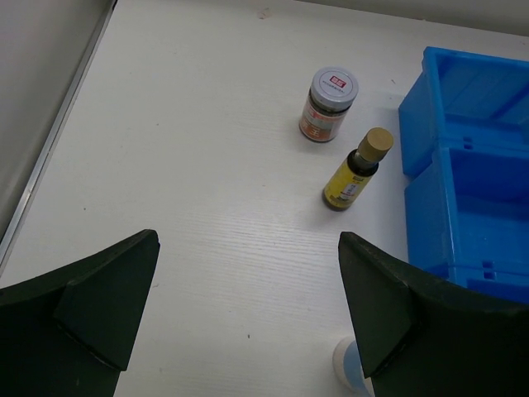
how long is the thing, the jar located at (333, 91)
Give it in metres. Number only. 0.107
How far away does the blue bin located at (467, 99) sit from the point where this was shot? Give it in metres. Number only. 0.504
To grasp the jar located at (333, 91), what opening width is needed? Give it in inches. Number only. 2.2
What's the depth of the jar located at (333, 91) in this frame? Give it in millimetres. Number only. 415
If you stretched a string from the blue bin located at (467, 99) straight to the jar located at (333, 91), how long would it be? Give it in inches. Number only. 9.8
